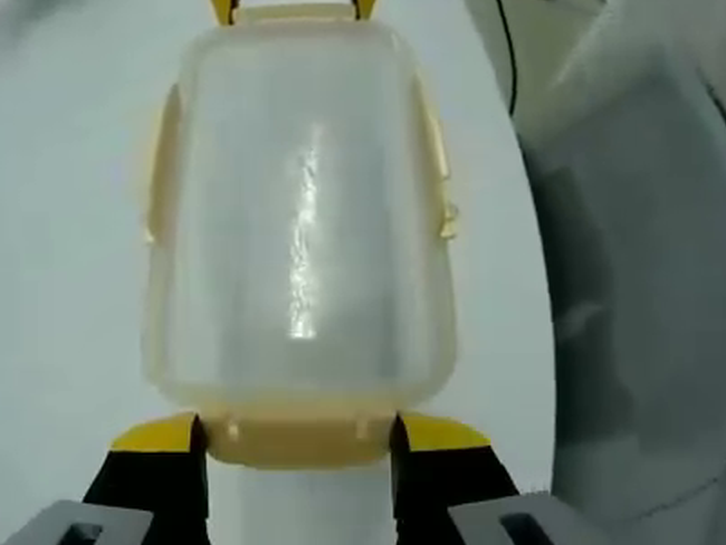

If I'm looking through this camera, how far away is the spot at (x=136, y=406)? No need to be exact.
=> The distance between the lens and the spot at (x=136, y=406) is 0.23 m.
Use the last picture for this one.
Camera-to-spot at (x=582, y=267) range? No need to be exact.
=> The distance from the camera to the spot at (x=582, y=267) is 0.30 m.
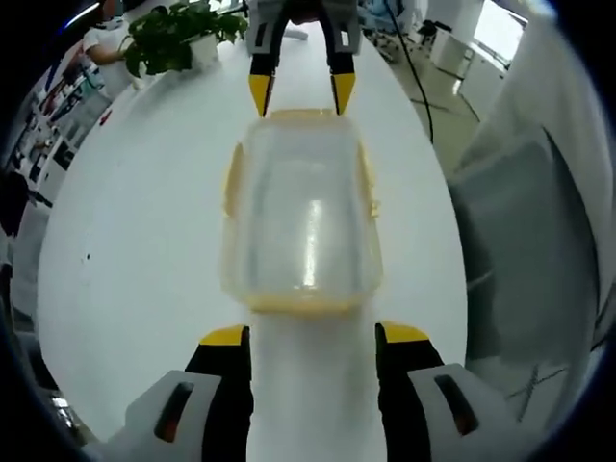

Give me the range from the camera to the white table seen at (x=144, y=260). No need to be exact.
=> From the look of it, the white table seen at (x=144, y=260) is 0.20 m from the camera.
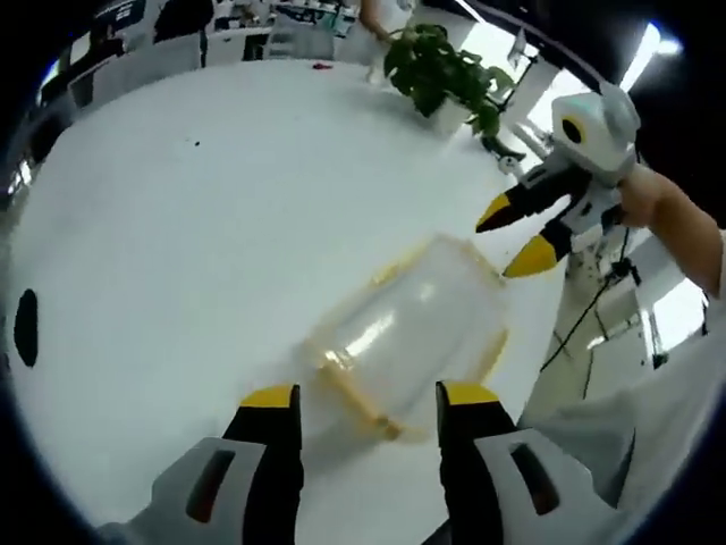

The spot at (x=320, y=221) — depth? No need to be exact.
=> Measured from the camera, the spot at (x=320, y=221) is 0.27 m away.
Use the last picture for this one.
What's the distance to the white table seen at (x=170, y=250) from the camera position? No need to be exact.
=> The range from the camera to the white table seen at (x=170, y=250) is 0.19 m.
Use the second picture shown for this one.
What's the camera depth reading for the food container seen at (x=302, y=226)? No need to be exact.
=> The food container seen at (x=302, y=226) lies at roughly 0.22 m from the camera.
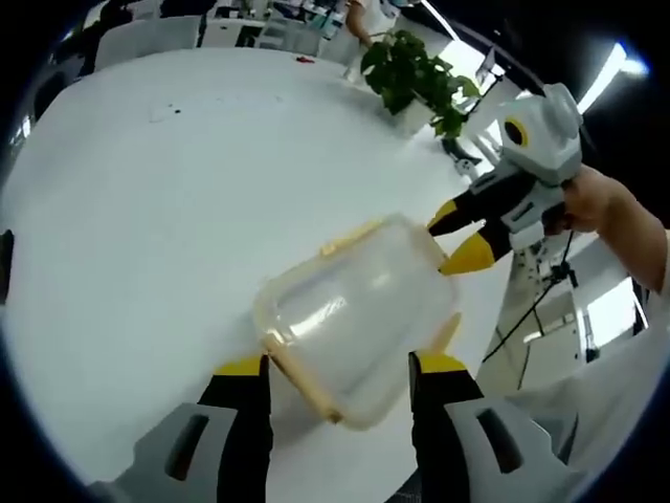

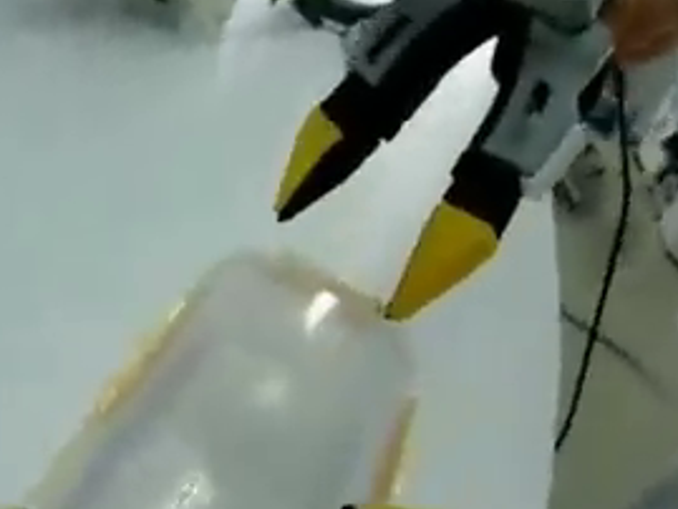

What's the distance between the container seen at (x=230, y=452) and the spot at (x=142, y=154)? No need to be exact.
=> The Euclidean distance from the container seen at (x=230, y=452) to the spot at (x=142, y=154) measures 0.25 m.
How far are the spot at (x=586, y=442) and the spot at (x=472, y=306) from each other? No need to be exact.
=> From the spot at (x=586, y=442) to the spot at (x=472, y=306) it is 1.54 m.
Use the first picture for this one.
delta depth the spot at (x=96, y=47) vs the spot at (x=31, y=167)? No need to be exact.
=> Along the viewing axis, the spot at (x=96, y=47) lies beyond the spot at (x=31, y=167) by 0.05 m.
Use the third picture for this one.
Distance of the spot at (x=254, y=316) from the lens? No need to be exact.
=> Looking through the camera, the spot at (x=254, y=316) is about 0.19 m away.
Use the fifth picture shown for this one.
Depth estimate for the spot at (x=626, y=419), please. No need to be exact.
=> The z-distance from the camera to the spot at (x=626, y=419) is 1.81 m.
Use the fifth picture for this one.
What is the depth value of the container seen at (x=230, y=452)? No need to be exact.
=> Relative to the camera, the container seen at (x=230, y=452) sits at a depth of 0.25 m.
